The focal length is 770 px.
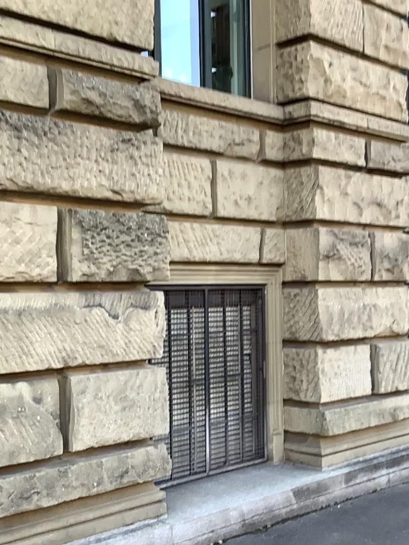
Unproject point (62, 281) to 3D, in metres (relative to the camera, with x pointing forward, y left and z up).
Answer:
(4.57, 0.83, -0.06)

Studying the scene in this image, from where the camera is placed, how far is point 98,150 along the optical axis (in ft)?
15.8

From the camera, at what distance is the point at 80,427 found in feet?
15.3

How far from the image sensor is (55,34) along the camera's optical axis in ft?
15.3

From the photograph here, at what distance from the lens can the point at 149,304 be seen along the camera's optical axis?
501 centimetres

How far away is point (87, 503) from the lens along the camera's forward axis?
15.2 feet

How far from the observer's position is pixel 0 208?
4.32m

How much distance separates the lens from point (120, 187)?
492cm

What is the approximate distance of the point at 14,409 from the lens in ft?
14.3

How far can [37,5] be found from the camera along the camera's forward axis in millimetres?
4594
